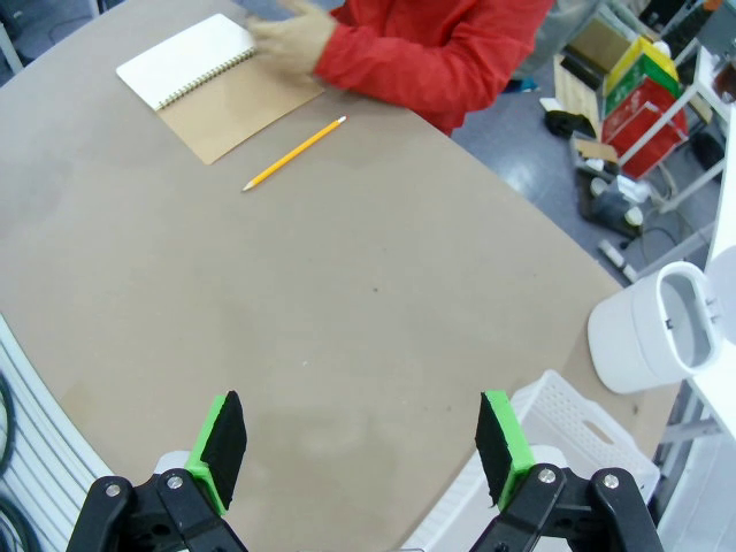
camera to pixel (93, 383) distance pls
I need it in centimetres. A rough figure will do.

37cm or so.

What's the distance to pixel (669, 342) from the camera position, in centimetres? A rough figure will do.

36cm or so.

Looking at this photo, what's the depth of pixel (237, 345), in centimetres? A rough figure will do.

42cm, roughly.

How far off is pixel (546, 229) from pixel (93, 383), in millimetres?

598mm

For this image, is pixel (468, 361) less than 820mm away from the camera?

yes

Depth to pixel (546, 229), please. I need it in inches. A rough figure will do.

Approximately 21in.

